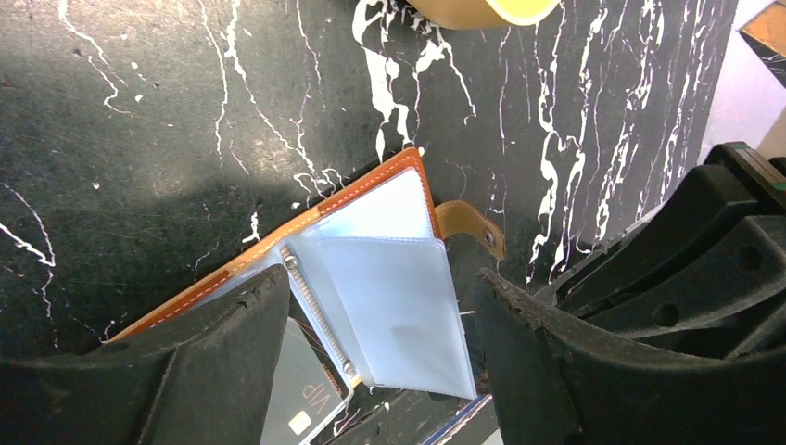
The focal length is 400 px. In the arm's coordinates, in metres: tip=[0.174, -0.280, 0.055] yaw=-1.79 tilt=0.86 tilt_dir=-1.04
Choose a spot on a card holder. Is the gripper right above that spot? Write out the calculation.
Card holder: at (374, 282)
Going straight down, the gripper lands at: (345, 256)
Error right in the picture: about 0.010 m
Error up in the picture: about -0.012 m
Picture right, in the arm's axes = (cos(yaw), sin(yaw)) = (cos(-1.79), sin(-1.79)) = (-0.217, -0.976)
Picture up, in the arm's axes = (-sin(yaw), cos(yaw)) = (0.976, -0.217)
Move = error right * picture right + error up * picture up = 0.010 * (-0.217, -0.976) + (-0.012) * (0.976, -0.217) = (-0.014, -0.007) m
Target = tip + move = (0.174, -0.280) + (-0.014, -0.007) = (0.160, -0.287) m
Distance to move = sqrt((-0.014)^2 + (-0.007)^2) = 0.016 m
Lined up (within 0.02 m)? 0.016 < 0.02, so yes
